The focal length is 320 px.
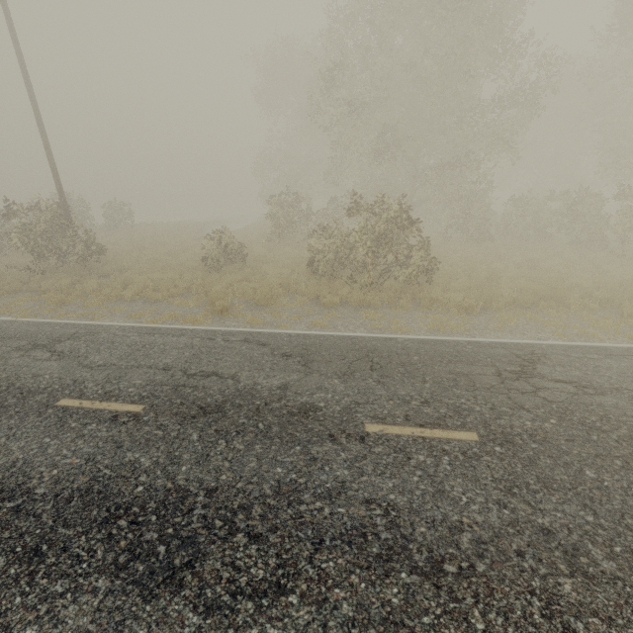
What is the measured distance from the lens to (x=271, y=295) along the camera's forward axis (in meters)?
12.1

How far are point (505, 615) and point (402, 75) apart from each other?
937 inches

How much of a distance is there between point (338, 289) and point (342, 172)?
49.1 feet

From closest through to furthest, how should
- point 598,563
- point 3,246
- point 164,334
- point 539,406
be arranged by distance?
1. point 598,563
2. point 539,406
3. point 164,334
4. point 3,246

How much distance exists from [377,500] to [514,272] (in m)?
12.8

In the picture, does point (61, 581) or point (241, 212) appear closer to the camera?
point (61, 581)

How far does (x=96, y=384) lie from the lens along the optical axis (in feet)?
21.7

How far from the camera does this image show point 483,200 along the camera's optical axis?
707 inches

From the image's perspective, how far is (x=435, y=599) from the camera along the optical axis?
318 centimetres

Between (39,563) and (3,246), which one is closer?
(39,563)

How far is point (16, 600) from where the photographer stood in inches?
129

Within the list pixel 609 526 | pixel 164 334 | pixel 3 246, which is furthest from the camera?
pixel 3 246

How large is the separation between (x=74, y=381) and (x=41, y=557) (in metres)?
3.92

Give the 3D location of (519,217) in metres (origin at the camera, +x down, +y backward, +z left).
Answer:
(-5.78, -18.39, -11.81)

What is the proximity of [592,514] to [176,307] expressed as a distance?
1149 centimetres

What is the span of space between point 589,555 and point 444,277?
10.3m

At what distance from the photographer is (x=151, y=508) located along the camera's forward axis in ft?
13.5

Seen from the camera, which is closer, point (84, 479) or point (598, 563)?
point (598, 563)

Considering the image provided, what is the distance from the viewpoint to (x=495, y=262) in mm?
14812

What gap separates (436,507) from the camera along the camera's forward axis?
4004mm

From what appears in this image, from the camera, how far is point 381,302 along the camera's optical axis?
11172mm

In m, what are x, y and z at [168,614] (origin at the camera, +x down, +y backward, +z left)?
(2.96, -3.14, 1.47)

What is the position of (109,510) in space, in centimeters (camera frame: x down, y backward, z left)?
(252, -410, 268)
